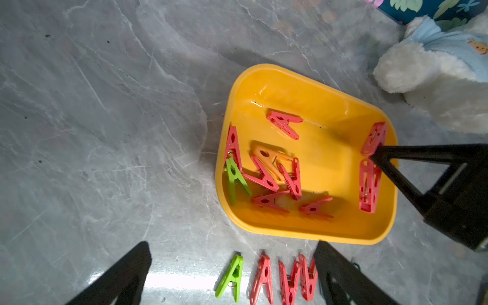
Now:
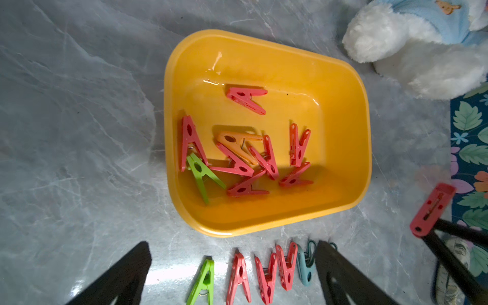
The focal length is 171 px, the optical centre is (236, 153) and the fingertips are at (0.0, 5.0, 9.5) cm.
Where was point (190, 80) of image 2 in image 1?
[242, 100]
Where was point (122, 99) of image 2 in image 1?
[184, 108]
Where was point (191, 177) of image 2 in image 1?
[226, 177]
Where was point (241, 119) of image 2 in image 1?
[276, 139]
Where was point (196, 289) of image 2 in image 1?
[225, 280]
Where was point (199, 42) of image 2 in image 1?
[257, 72]
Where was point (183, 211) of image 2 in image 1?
[224, 203]
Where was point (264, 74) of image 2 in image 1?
[303, 106]
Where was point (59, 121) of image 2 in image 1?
[139, 121]
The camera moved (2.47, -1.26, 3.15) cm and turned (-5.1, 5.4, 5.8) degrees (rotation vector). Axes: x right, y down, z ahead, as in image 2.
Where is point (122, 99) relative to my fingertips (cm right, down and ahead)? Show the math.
Same point in image 1: (184, 108)
Lens distortion: small
With the camera's turn undone = (184, 108) rotated by (5.1, -5.4, -5.8) degrees = (159, 96)
Disparity in x = 159 - 122 = 37 px
Pixels from centre = 159 - 236 = -77 px
Depth = (focal length * move right - pixels from centre * move ahead) / disparity = (171 * 2.47 - (-77) * 3.15) / 37 = (422.37 - (-242.55)) / 37 = 664.92 / 37 = 18.0 cm
Right of the camera ~ -12.0 cm
Down from the camera ~ -5.3 cm
From the fingertips = (right, down, depth) - fingertips = (-12.0, -5.3, 18.0) - (0.0, 5.0, 9.5) = (-12.0, -10.3, 8.5) cm
Would closing now pinch that exact spot? no
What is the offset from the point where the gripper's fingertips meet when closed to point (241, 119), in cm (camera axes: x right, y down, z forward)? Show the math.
Same point in image 1: (276, 139)
Lens distortion: small
With the camera's turn undone = (276, 139) rotated by (5.1, -5.4, -5.8) degrees = (257, 121)
Disparity in x = 257 - 241 = 16 px
Pixels from centre = 257 - 236 = 21 px
Depth = (focal length * move right - pixels from centre * move ahead) / disparity = (171 * 2.47 - 21 * 3.15) / 16 = (422.37 - 66.15) / 16 = 356.22 / 16 = 22.3 cm
Right of the camera ~ 0.6 cm
Down from the camera ~ -4.1 cm
From the fingertips = (right, down, depth) - fingertips = (0.6, -4.1, 22.3) - (0.0, 5.0, 9.5) = (0.6, -9.1, 12.8) cm
Would closing now pinch that exact spot? no
